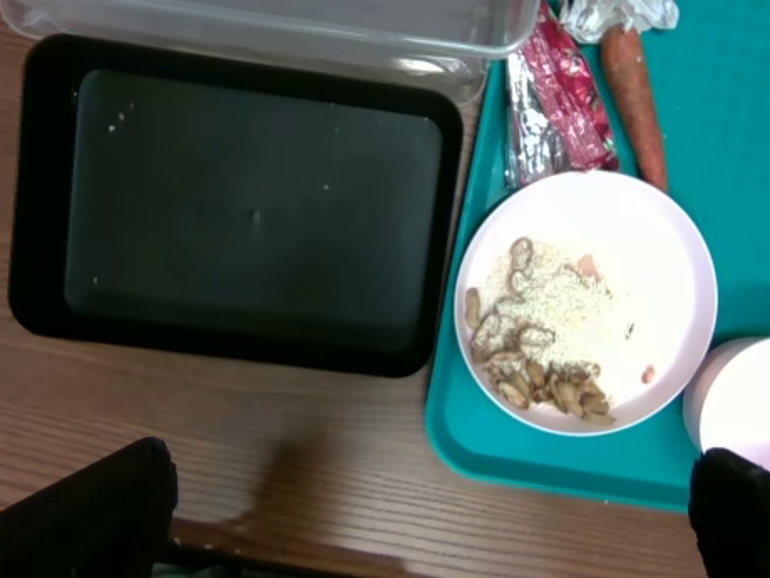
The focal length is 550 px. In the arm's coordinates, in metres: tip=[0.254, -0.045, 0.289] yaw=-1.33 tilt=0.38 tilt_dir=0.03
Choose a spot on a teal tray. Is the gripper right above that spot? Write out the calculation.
Teal tray: pixel (759, 66)
Going straight down, the gripper lands at: (399, 291)
Offset right in the picture ≈ 0.258 m
Offset up in the picture ≈ 0.163 m
Picture right, in the arm's axes = (cos(yaw), sin(yaw)) = (cos(-1.33), sin(-1.33)) = (0.238, -0.971)
Picture up, in the arm's axes = (-sin(yaw), cos(yaw)) = (0.971, 0.238)
Move = offset right × picture right + offset up × picture up = 0.258 × (0.238, -0.971) + 0.163 × (0.971, 0.238) = (0.220, -0.212) m
New position = tip + move = (0.254, -0.045) + (0.220, -0.212) = (0.474, -0.257) m
Length of the move = √(0.220² + (-0.212)²) = 0.306 m
Lined up (within 0.02 m)? 0.306 ≥ 0.02, so no
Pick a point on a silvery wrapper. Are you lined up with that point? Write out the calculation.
Silvery wrapper: pixel (628, 0)
Going straight down, the gripper lands at: (399, 291)
Offset right in the picture ≈ 0.146 m
Offset up in the picture ≈ 0.192 m
Picture right, in the arm's axes = (cos(yaw), sin(yaw)) = (cos(-1.33), sin(-1.33)) = (0.238, -0.971)
Picture up, in the arm's axes = (-sin(yaw), cos(yaw)) = (0.971, 0.238)
Move = offset right × picture right + offset up × picture up = 0.146 × (0.238, -0.971) + 0.192 × (0.971, 0.238) = (0.221, -0.096) m
New position = tip + move = (0.254, -0.045) + (0.221, -0.096) = (0.475, -0.141) m
Length of the move = √(0.221² + (-0.096)²) = 0.241 m
Lined up (within 0.02 m)? 0.241 ≥ 0.02, so no
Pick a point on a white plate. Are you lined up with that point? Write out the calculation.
White plate: pixel (595, 210)
Going straight down, the gripper lands at: (399, 291)
Offset right in the picture ≈ 0.136 m
Offset up in the picture ≈ 0.058 m
Picture right, in the arm's axes = (cos(yaw), sin(yaw)) = (cos(-1.33), sin(-1.33)) = (0.238, -0.971)
Picture up, in the arm's axes = (-sin(yaw), cos(yaw)) = (0.971, 0.238)
Move = offset right × picture right + offset up × picture up = 0.136 × (0.238, -0.971) + 0.058 × (0.971, 0.238) = (0.089, -0.118) m
New position = tip + move = (0.254, -0.045) + (0.089, -0.118) = (0.343, -0.163) m
Length of the move = √(0.089² + (-0.118)²) = 0.148 m
Lined up (within 0.02 m)? 0.148 ≥ 0.02, so no
